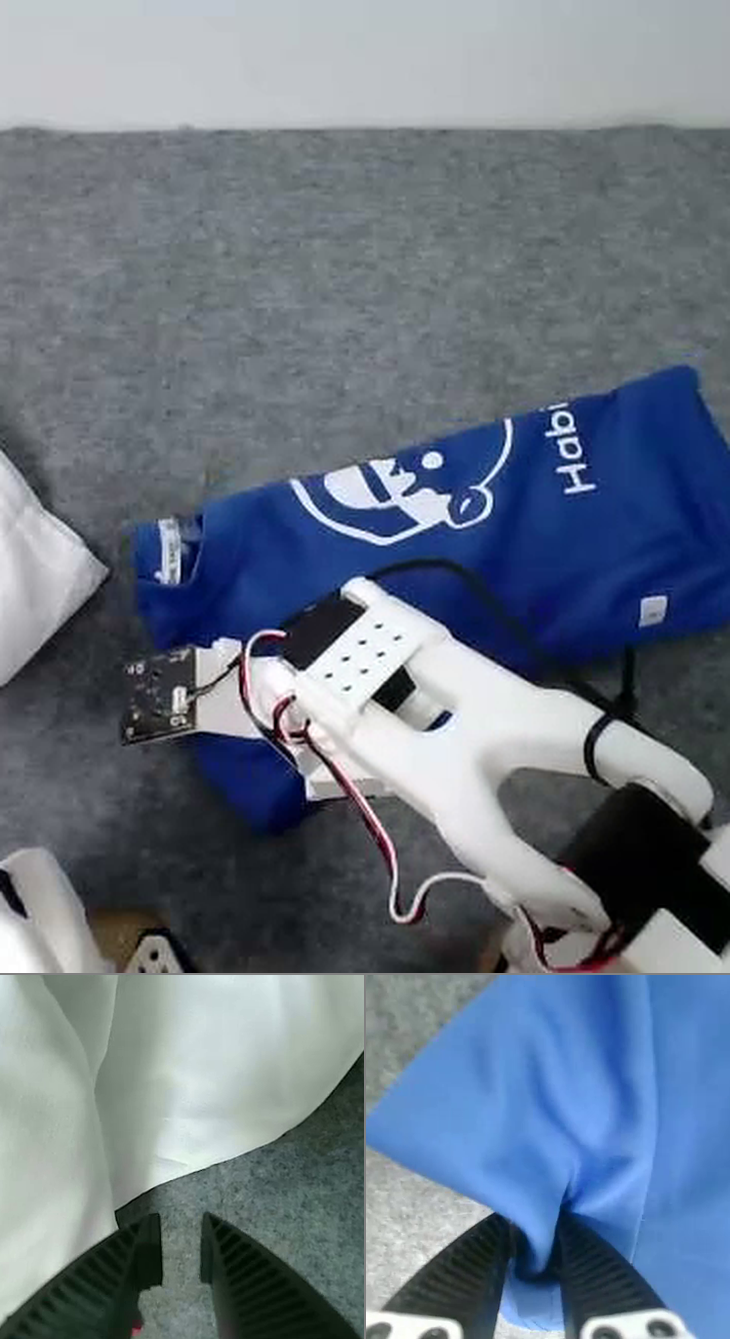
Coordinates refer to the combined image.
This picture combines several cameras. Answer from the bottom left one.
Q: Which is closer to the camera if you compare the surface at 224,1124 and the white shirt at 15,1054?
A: white shirt at 15,1054
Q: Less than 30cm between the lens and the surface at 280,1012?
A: yes
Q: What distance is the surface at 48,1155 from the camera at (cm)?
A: 12.9
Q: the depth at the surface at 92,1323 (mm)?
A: 89
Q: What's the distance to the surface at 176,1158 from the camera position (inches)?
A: 7.3
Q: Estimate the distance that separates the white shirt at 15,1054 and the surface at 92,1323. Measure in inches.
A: 2.5
